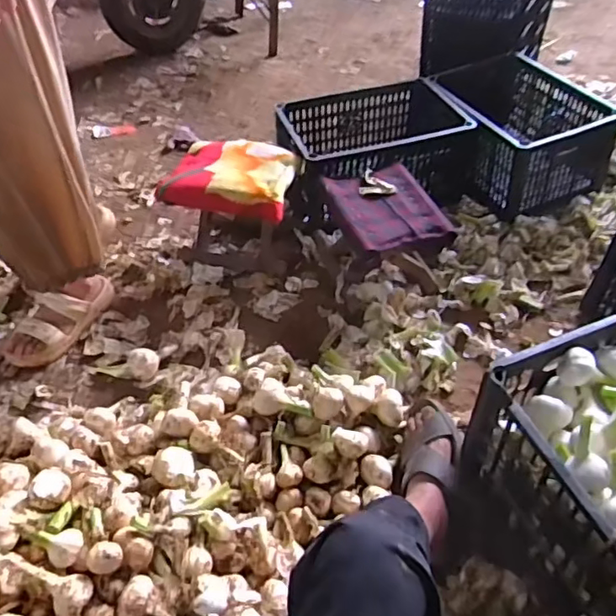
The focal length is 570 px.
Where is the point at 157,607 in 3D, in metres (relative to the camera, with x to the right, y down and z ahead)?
(-0.194, 0.387, 0.731)

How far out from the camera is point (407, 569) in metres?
0.44

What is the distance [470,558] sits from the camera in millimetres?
869

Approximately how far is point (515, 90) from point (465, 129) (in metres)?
0.49

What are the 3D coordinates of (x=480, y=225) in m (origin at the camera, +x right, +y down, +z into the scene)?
(0.441, -0.209, 1.441)

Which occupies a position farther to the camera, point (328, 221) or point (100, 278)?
point (328, 221)

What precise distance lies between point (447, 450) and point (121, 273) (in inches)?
33.84

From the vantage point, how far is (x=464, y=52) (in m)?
1.73

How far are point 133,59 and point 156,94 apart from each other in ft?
1.34

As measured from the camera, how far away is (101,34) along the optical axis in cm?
253.1

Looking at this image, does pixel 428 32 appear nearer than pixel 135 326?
No

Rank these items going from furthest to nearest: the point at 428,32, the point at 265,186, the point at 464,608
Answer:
1. the point at 428,32
2. the point at 265,186
3. the point at 464,608

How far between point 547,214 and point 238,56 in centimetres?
148.9

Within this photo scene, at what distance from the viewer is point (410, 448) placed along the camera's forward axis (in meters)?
0.98

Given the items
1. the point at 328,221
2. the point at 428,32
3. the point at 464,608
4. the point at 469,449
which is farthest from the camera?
the point at 428,32

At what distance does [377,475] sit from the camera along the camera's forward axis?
957 mm

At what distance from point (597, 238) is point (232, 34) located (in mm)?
1815

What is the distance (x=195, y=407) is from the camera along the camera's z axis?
101.6 centimetres

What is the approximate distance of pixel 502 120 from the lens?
1720mm

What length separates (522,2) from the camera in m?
1.61

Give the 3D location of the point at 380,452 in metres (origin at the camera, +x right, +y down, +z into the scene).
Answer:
(0.132, 0.262, 1.028)

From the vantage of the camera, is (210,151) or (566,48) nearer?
(210,151)

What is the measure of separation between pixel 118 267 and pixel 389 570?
1.11 m
